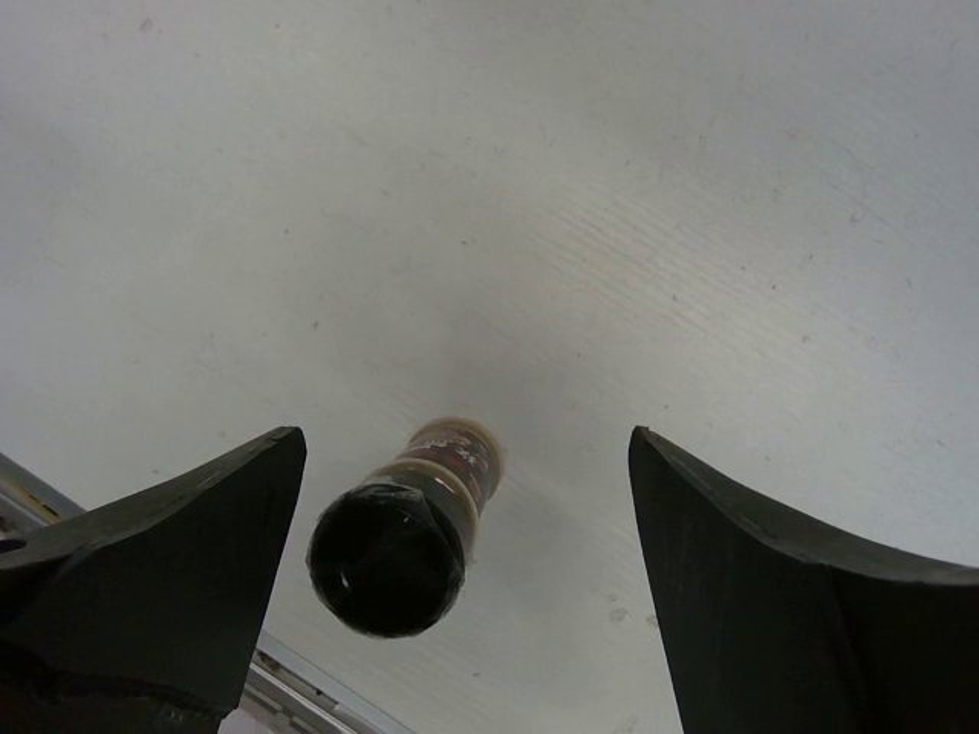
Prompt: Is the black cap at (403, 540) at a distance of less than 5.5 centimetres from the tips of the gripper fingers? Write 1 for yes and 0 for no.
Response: 1

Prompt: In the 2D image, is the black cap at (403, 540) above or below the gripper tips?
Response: below

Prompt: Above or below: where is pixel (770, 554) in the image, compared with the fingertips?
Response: below

